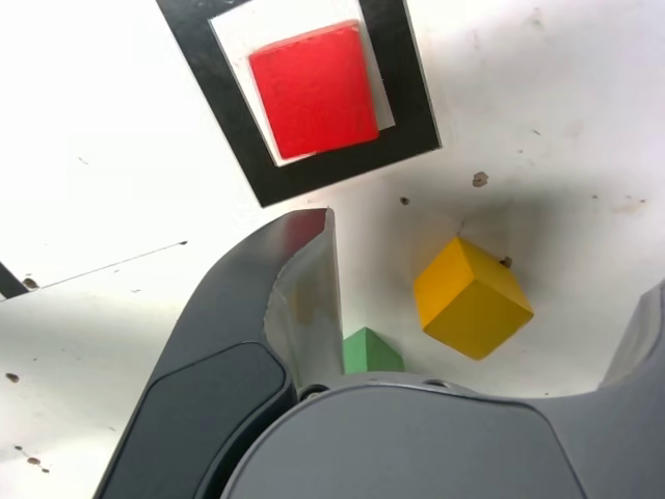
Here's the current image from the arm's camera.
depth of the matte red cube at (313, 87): 14.6 centimetres
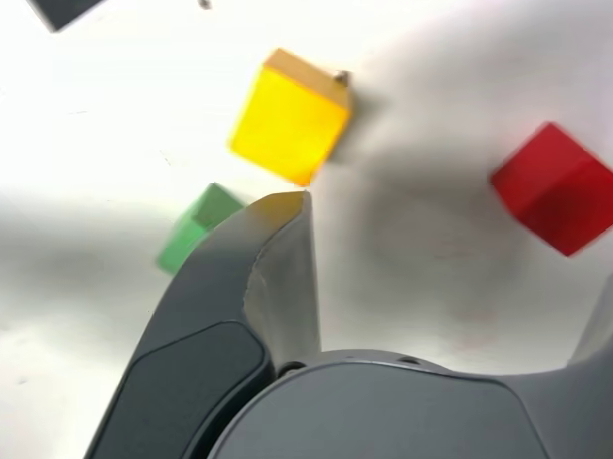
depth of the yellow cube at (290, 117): 15.9 centimetres
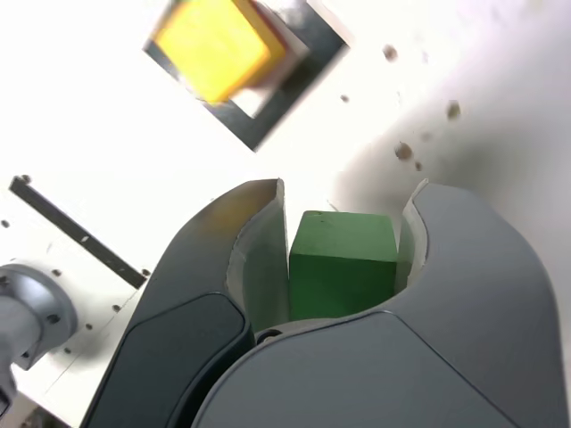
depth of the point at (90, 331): 38.0 centimetres
